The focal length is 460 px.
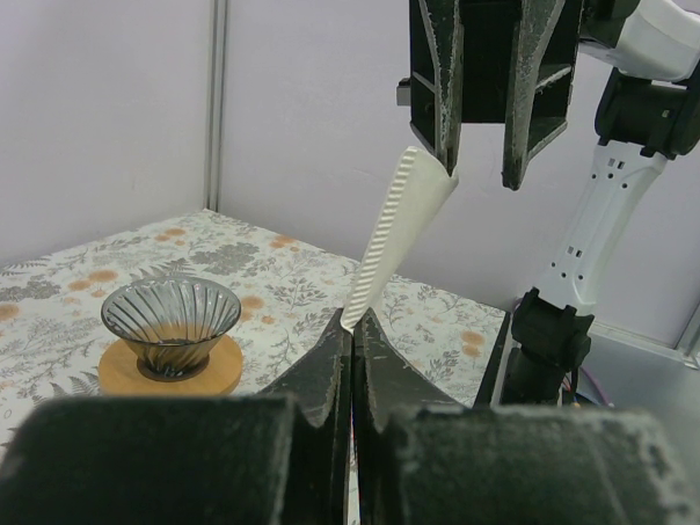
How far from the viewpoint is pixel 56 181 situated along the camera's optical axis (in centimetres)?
74.2

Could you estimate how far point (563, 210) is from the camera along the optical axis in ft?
2.609

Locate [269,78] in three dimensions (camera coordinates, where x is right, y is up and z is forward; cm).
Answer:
(-16.8, 38.6, 94.7)

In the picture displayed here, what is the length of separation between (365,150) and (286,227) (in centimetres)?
26.3

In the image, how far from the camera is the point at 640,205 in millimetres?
746

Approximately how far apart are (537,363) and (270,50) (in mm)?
778

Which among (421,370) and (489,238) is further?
(489,238)

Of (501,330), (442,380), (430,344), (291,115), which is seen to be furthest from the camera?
(291,115)

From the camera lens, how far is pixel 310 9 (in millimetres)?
868

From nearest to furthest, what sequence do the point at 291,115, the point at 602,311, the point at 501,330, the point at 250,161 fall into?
the point at 501,330 → the point at 602,311 → the point at 291,115 → the point at 250,161

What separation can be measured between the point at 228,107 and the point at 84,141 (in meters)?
0.334

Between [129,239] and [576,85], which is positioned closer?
[576,85]

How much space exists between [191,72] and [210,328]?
0.707m

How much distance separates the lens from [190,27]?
2.915 feet

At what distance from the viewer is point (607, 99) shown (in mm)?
469

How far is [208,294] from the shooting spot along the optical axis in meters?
0.430

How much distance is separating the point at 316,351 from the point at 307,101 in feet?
2.951

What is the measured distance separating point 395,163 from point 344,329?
80.6cm

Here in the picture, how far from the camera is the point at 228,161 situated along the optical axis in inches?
41.41

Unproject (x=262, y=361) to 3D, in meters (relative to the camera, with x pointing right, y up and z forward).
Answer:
(-0.113, -0.128, 0.592)

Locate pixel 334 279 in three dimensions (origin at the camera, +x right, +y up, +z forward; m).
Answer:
(-0.028, -0.032, 0.836)

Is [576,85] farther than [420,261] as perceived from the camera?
No

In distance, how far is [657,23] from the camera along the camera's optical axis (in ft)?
1.171
